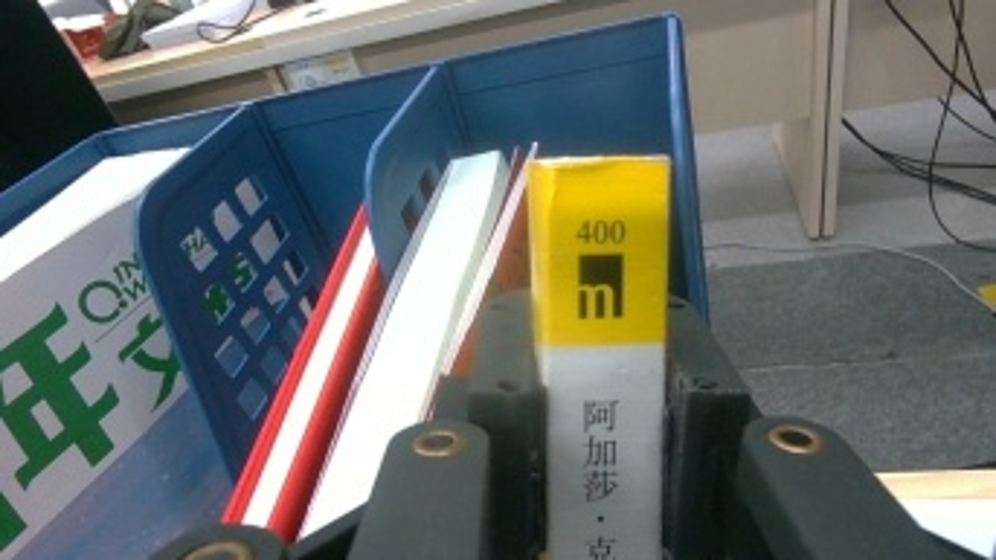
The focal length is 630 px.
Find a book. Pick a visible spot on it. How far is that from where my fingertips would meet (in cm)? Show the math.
Where the fingertips would meet: at (574, 334), depth ≈ 11.2 cm
Book: at (599, 201), depth ≈ 7.5 cm
Ahead = object depth - fingertip depth = 7.5 - 11.2 = -3.7 cm
Right of the fingertips ≈ 0.0 cm
Down from the fingertips ≈ -1.8 cm
Total distance = √(ahead² + right² + down²) = √((-3.7)² + 0.0² + (-1.8)²) = 4.1 cm
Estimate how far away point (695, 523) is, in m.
0.08
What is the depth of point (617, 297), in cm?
7.7
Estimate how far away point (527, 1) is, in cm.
128.5
